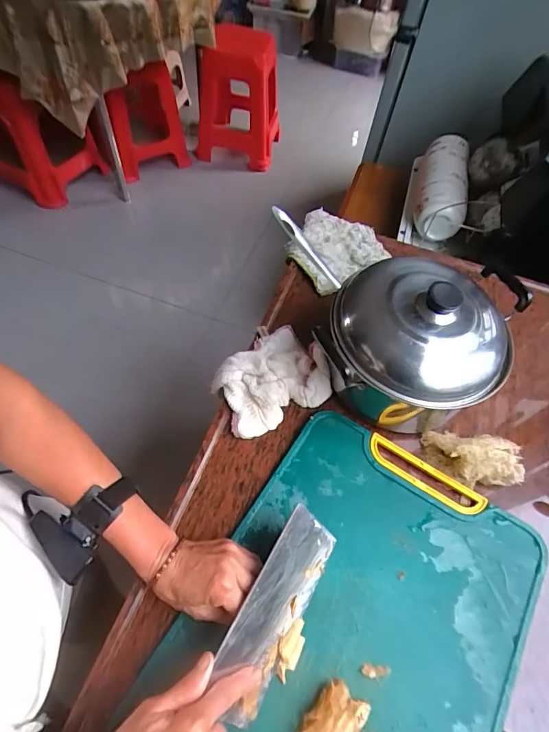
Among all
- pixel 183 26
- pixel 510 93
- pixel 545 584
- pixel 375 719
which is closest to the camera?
pixel 375 719

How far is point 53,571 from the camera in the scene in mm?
376

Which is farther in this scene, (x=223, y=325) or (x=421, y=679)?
(x=223, y=325)

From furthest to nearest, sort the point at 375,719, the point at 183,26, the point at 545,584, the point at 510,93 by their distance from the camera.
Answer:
the point at 183,26 > the point at 510,93 > the point at 545,584 > the point at 375,719

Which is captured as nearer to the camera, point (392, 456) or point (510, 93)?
point (392, 456)

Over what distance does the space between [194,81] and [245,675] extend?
2667 millimetres

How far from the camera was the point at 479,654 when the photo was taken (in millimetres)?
406

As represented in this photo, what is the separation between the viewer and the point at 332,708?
36.6 centimetres

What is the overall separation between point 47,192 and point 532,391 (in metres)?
2.14

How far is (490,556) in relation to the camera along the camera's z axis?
0.45 m

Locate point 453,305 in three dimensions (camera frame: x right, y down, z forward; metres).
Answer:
(0.188, -0.064, 0.433)

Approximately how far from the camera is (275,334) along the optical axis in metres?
0.59

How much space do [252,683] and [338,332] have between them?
0.35m

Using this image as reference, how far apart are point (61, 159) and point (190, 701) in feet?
7.27

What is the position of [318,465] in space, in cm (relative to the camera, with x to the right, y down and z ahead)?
(5.3, 11.9, 49.3)

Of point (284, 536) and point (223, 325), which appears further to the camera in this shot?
point (223, 325)

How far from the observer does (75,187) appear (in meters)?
2.03

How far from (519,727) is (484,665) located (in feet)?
0.17

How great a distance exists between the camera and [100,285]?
1825mm

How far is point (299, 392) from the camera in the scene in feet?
1.74

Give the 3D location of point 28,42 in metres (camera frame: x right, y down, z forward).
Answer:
(-0.810, -1.066, 1.360)

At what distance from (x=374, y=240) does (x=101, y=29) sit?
4.618 feet

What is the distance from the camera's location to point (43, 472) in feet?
1.18
